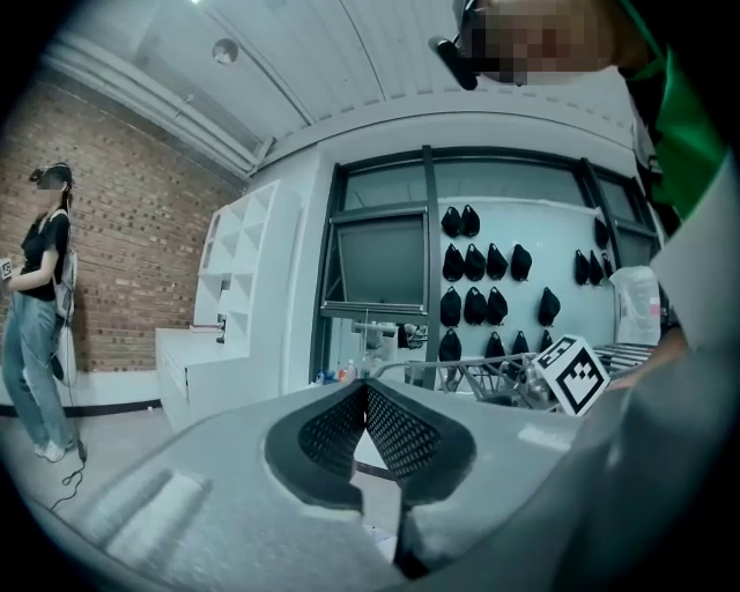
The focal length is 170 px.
How far from the camera would you say the point at (228, 265) is in meters? Just the number.
Answer: 1.164
Say the depth of the point at (392, 163). (Unit: meters) Just the number.
Answer: 1.541
Tell me the distance from the viewpoint to the point at (294, 213). (Unit: meters) Just the number.
Answer: 1.166
Which one is closer to the lens, the point at (272, 394) or the point at (317, 265), in this image?
Answer: point at (272, 394)
How far into the scene is the point at (457, 355), counting from the camera in meters? Just the number.
Answer: 1.051
Depth of the point at (452, 356) from the viewer in meters? Just the number.
Answer: 1.053
